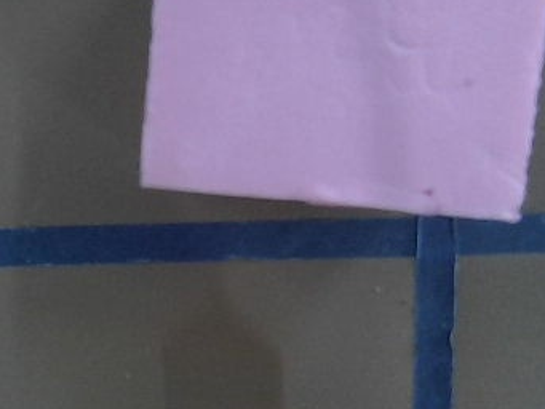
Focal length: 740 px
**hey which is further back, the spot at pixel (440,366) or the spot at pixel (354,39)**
the spot at pixel (440,366)

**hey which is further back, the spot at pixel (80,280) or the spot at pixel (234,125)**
the spot at pixel (80,280)

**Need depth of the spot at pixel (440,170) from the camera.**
12.3 centimetres

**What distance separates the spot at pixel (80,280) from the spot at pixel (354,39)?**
9.3 centimetres

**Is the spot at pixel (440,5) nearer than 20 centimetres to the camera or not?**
yes

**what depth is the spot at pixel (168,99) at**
11.6 centimetres

